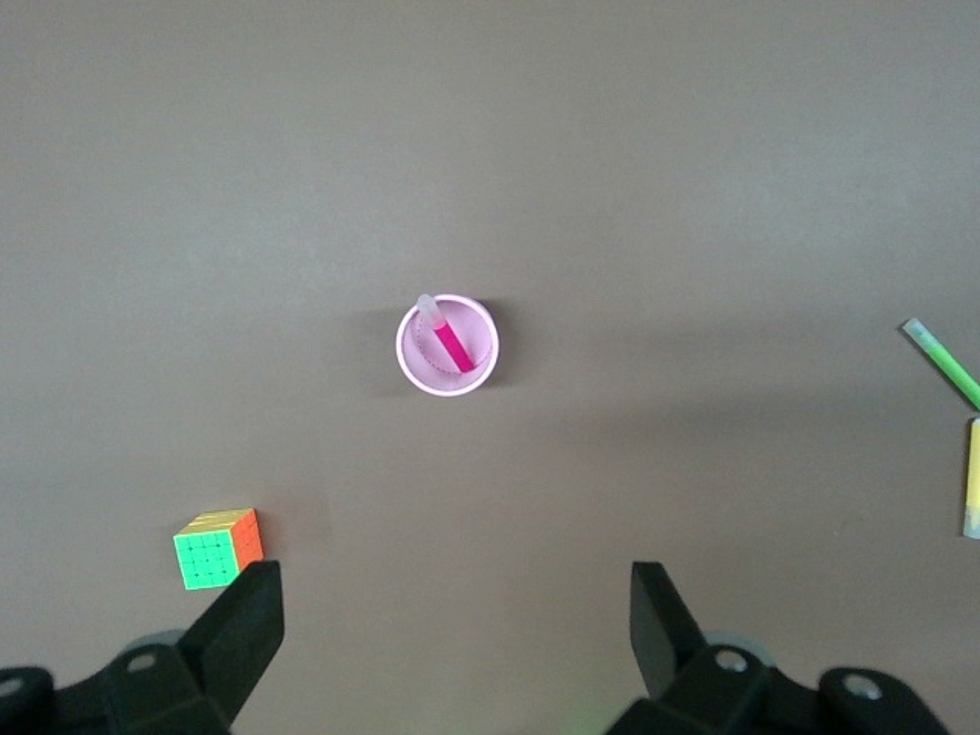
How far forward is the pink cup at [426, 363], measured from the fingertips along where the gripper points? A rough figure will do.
44 centimeters

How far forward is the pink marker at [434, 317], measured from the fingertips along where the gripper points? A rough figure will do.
37 centimeters

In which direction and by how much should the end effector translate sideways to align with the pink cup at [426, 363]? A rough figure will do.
left by 6 centimeters

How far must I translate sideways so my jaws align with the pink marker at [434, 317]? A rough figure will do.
left by 4 centimeters

